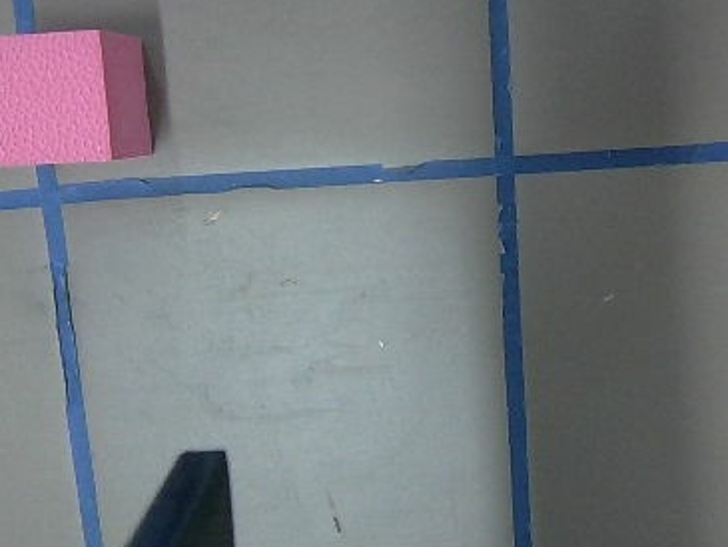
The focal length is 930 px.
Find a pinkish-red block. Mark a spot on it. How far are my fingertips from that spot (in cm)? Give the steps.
Where the fingertips would meet: at (510, 465), depth ≈ 15.9 cm
Pinkish-red block: at (60, 96), depth ≈ 42.2 cm
Ahead = object depth - fingertip depth = 42.2 - 15.9 = 26.3 cm
Right of the fingertips ≈ -18.4 cm
Down from the fingertips ≈ -10.3 cm
Distance = sqrt(ahead^2 + right^2 + down^2) = sqrt(26.3^2 + (-18.4)^2 + (-10.3)^2) = 33.7 cm
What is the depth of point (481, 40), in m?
0.47
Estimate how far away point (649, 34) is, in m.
0.47
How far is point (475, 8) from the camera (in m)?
0.47
